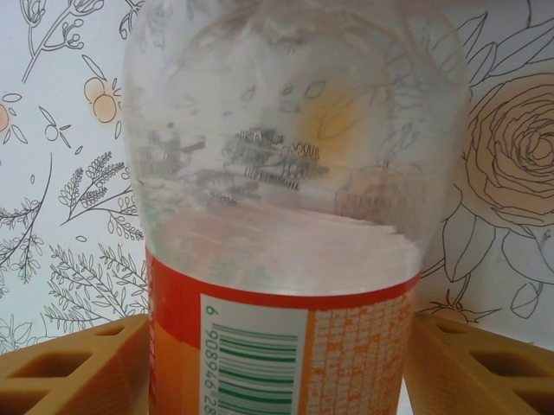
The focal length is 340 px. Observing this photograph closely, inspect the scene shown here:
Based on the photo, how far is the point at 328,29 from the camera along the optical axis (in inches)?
3.73

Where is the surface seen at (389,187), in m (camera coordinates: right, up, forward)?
(0.032, 0.006, 0.097)

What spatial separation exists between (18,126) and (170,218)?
0.264 feet

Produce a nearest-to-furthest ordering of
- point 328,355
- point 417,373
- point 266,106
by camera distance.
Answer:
point 328,355 < point 417,373 < point 266,106

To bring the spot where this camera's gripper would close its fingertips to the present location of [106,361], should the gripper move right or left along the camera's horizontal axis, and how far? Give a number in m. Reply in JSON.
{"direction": "left", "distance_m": 0.034}

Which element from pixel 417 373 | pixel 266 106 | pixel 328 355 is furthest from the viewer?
pixel 266 106

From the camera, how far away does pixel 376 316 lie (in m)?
0.065

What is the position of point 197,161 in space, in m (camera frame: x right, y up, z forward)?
(-0.027, 0.015, 0.116)

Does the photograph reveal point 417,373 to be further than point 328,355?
Yes

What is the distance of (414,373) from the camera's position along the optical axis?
8.5cm

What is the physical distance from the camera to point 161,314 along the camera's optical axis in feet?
0.228

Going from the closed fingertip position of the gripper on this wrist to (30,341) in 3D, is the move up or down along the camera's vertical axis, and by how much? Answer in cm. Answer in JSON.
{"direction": "down", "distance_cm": 3.0}

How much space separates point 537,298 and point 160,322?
0.314 feet

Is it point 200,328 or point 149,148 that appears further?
point 149,148

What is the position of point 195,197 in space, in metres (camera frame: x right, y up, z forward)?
(-0.029, 0.003, 0.118)

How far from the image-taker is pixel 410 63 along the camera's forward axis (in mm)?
90

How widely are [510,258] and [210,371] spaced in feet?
0.267

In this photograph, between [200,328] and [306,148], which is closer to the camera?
[200,328]

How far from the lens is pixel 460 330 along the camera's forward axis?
0.079 meters

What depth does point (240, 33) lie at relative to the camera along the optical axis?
0.339ft

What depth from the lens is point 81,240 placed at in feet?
0.459

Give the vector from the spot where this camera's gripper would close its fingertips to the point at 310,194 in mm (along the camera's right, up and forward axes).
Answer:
(9, 38, 12)

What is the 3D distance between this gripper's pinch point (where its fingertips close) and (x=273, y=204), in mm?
38

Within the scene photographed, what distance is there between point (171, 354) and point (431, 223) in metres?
0.074

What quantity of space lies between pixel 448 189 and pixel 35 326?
0.604 ft

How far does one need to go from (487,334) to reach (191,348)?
0.214 feet

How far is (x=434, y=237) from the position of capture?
0.096 m
